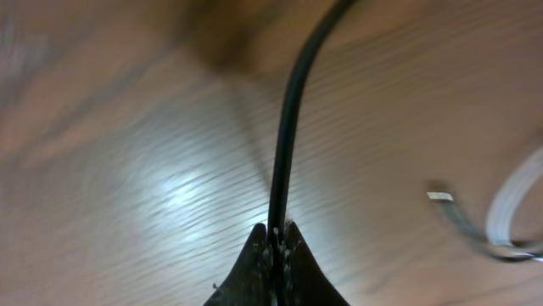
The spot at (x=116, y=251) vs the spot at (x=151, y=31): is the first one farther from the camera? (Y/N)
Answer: Y.
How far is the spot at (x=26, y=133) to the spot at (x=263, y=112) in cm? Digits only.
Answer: 12.0
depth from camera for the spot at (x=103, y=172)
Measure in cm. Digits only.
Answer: 15.0
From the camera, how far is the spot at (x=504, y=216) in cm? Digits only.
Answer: 20.1
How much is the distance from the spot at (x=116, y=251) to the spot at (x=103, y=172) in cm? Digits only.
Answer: 5.3
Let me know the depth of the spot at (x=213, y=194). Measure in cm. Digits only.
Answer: 16.3
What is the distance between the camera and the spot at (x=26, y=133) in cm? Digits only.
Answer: 13.7
